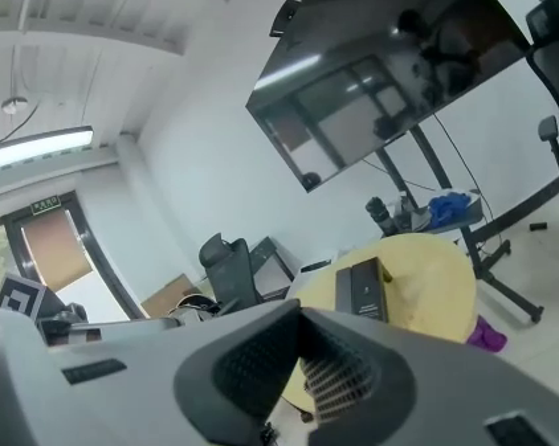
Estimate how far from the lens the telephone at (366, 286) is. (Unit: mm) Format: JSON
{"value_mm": 393}
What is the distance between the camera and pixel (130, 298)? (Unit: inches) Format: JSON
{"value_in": 78.4}
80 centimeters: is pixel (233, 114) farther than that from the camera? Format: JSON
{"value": true}
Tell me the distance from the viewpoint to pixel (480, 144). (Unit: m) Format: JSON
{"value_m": 0.784}
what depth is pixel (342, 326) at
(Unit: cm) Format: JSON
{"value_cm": 8.1}
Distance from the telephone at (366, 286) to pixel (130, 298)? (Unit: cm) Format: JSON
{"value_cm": 259.3}
